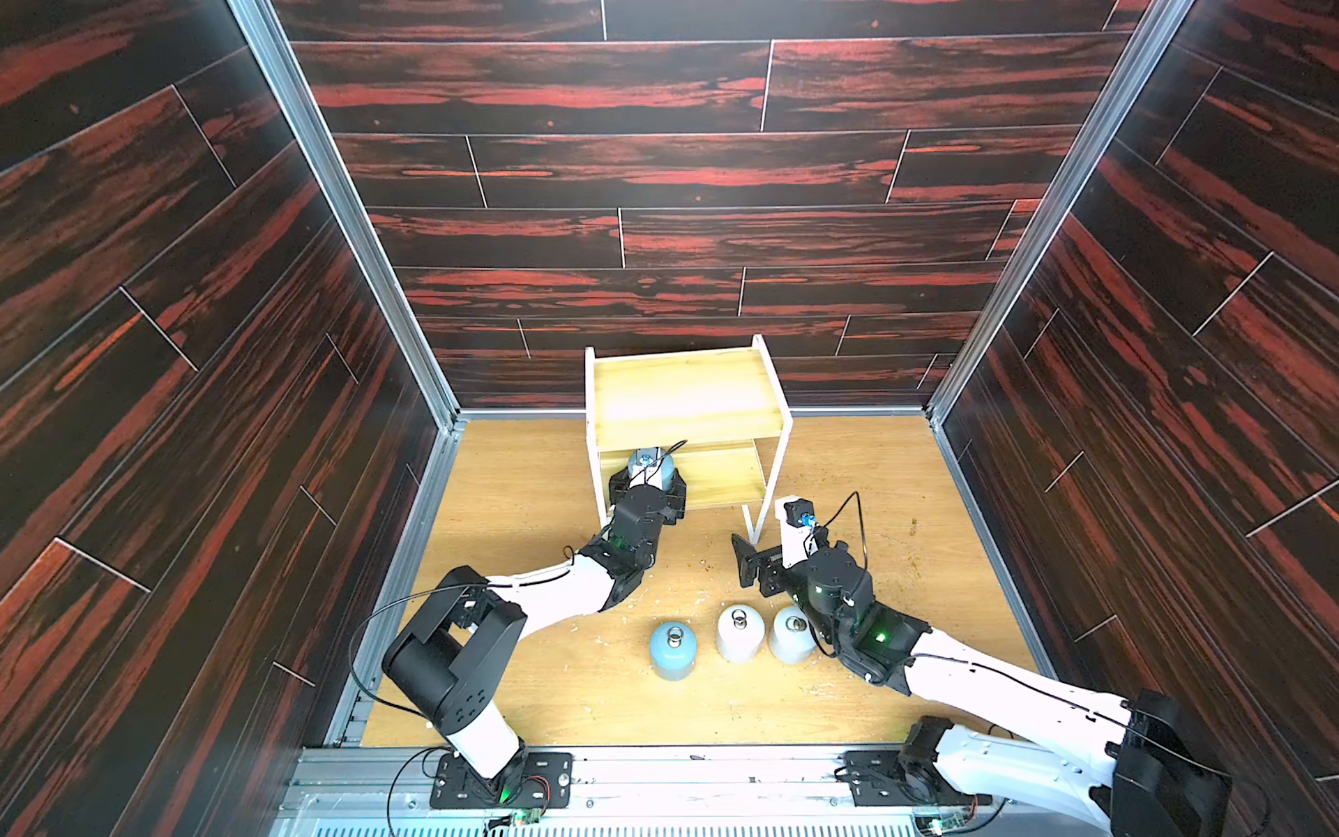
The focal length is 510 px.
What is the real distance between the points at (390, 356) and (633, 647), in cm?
74.8
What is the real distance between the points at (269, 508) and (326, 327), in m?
0.306
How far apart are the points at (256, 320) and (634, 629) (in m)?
0.728
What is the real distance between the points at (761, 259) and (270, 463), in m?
0.848
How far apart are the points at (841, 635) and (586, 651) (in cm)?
45.9
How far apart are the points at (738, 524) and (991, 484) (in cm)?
53.2
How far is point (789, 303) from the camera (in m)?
1.011
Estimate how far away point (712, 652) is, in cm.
87.3
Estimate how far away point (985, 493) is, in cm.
108.5
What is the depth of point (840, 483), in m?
1.106
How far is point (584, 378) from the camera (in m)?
0.787
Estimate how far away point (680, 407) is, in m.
0.748
